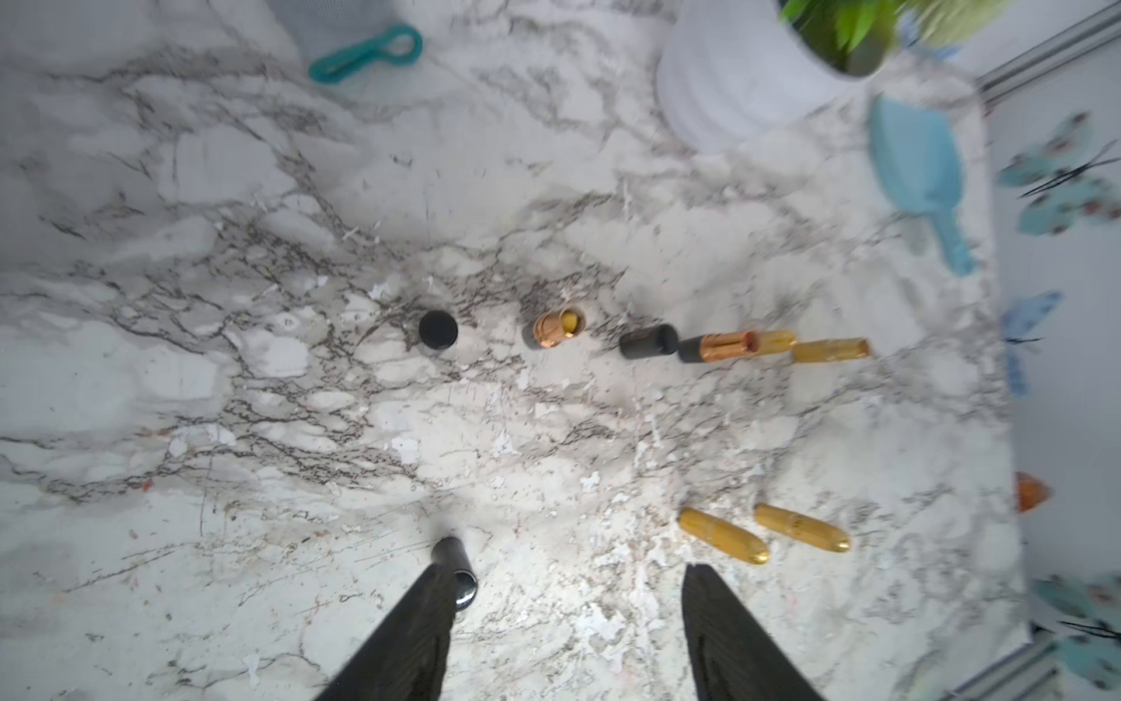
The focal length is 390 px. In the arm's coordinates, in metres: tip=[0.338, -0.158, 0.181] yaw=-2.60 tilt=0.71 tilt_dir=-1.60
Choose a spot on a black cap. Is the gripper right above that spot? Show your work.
Black cap: pixel (438, 325)
Where the gripper would land: (455, 472)
Offset right in the image ≈ -0.018 m
Offset up in the image ≈ 0.076 m
Image right, in the arm's axes = (cos(yaw), sin(yaw)) = (cos(-2.60), sin(-2.60)) = (-0.857, -0.516)
Image up, in the arm's axes = (-sin(yaw), cos(yaw)) = (0.516, -0.857)
Move = offset right * image right + offset up * image up = -0.018 * (-0.857, -0.516) + 0.076 * (0.516, -0.857) = (0.055, -0.056) m
New position = tip + move = (0.338, -0.158) + (0.055, -0.056) = (0.393, -0.214) m
Distance to move = sqrt(0.055^2 + (-0.056)^2) = 0.078 m
Lined up (within 0.02 m)? 0.078 >= 0.02, so no
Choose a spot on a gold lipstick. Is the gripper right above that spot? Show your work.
Gold lipstick: pixel (784, 521)
Where the gripper would land: (455, 472)
Offset right in the image ≈ 0.250 m
Offset up in the image ≈ -0.049 m
Image right, in the arm's axes = (cos(yaw), sin(yaw)) = (cos(-2.60), sin(-2.60)) = (-0.857, -0.516)
Image up, in the arm's axes = (-sin(yaw), cos(yaw)) = (0.516, -0.857)
Move = offset right * image right + offset up * image up = 0.250 * (-0.857, -0.516) + (-0.049) * (0.516, -0.857) = (-0.240, -0.087) m
New position = tip + move = (0.338, -0.158) + (-0.240, -0.087) = (0.098, -0.245) m
Distance to move = sqrt((-0.240)^2 + (-0.087)^2) = 0.255 m
Lined up (within 0.02 m)? 0.255 >= 0.02, so no
